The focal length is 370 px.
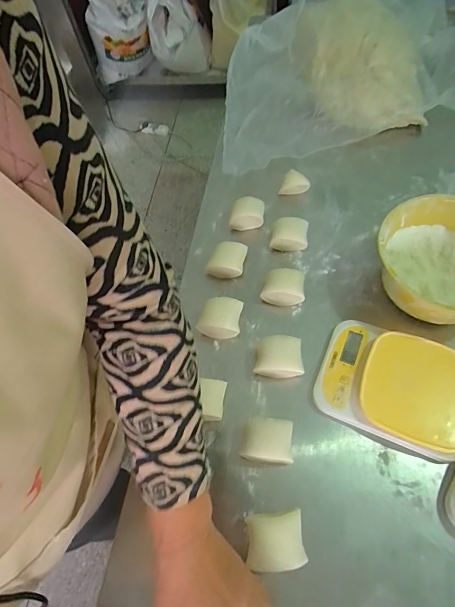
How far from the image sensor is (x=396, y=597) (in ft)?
1.327

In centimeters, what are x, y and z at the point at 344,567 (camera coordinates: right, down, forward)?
(13.4, 30.3, 42.1)

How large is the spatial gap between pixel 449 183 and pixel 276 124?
1.189 feet

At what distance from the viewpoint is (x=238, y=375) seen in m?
0.538

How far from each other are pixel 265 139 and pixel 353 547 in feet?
2.438

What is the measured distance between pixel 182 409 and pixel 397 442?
1.015 feet

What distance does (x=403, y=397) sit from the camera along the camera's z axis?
0.475 meters

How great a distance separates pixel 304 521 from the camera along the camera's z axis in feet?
1.459

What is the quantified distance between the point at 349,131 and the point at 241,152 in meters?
0.227

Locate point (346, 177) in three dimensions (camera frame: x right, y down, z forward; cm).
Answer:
(22.8, -24.3, 70.7)

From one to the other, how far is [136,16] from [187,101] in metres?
0.477

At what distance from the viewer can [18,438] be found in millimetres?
172

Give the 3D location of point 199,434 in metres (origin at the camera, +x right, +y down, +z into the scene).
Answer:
(-0.026, 0.122, 0.343)

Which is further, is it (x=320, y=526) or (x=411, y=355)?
(x=411, y=355)

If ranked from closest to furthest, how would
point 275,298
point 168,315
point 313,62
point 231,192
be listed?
1. point 168,315
2. point 275,298
3. point 231,192
4. point 313,62

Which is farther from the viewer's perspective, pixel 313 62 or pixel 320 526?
pixel 313 62

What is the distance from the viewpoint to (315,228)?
66.7 cm

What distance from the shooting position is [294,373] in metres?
0.519

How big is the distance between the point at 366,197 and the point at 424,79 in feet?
1.078

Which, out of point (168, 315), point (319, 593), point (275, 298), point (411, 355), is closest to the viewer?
point (168, 315)

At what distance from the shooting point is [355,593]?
40.9 centimetres

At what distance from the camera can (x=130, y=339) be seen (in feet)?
0.987

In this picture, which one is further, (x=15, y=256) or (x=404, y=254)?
(x=404, y=254)
